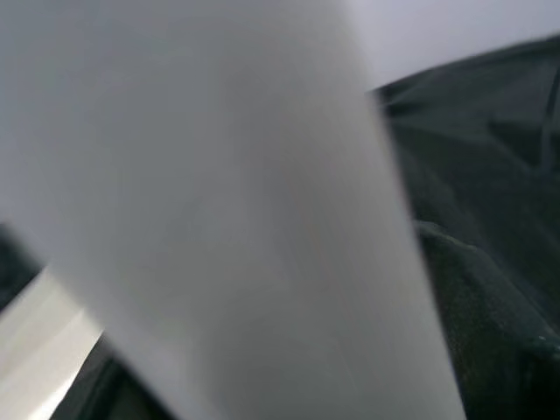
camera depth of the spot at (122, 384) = 6 cm.
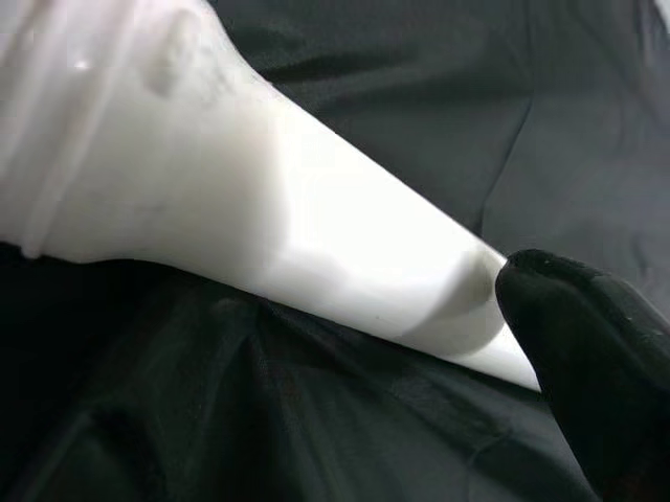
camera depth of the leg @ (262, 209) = 7 cm.
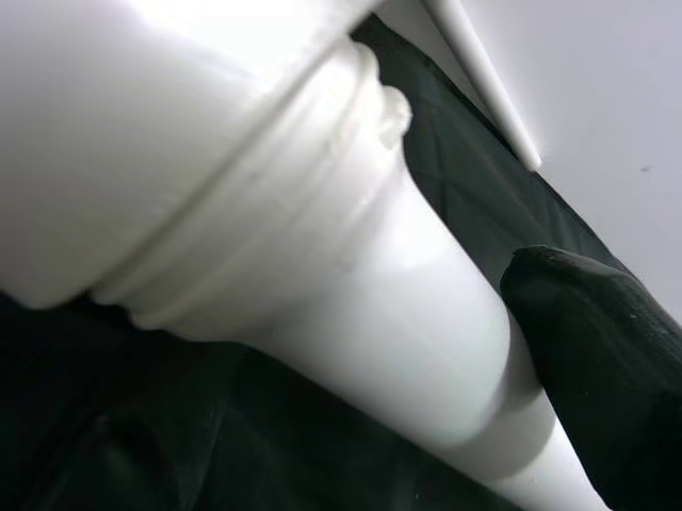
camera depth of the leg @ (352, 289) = 6 cm.
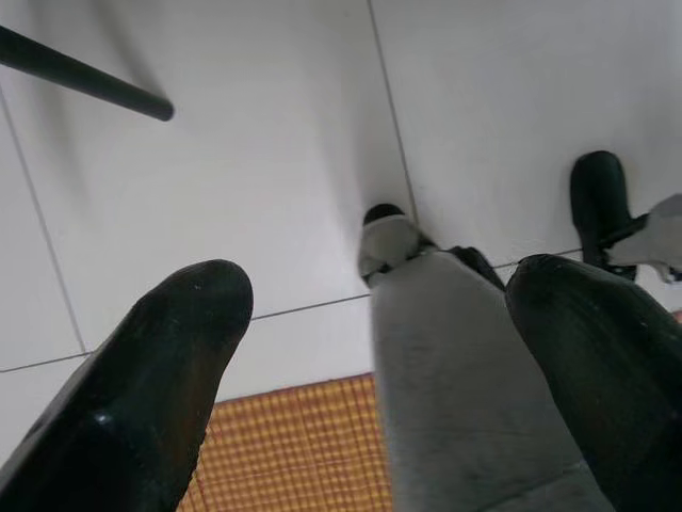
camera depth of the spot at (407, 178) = 60 cm.
